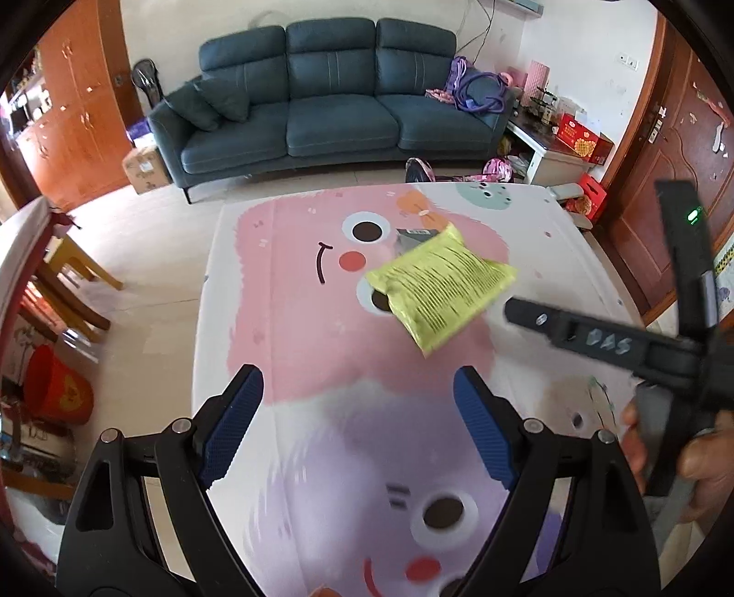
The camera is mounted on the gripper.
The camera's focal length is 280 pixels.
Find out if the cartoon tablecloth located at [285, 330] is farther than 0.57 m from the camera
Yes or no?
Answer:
no
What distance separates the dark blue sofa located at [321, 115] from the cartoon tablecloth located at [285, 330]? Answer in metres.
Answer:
roughly 1.51 m
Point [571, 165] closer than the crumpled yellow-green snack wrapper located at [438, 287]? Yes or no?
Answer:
no
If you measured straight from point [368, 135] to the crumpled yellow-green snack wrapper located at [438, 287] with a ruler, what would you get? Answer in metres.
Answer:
roughly 1.35 m
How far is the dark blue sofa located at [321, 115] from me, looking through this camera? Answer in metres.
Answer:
roughly 1.39 m
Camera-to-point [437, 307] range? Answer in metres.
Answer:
roughly 0.29 m
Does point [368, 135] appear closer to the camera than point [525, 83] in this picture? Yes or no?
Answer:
yes
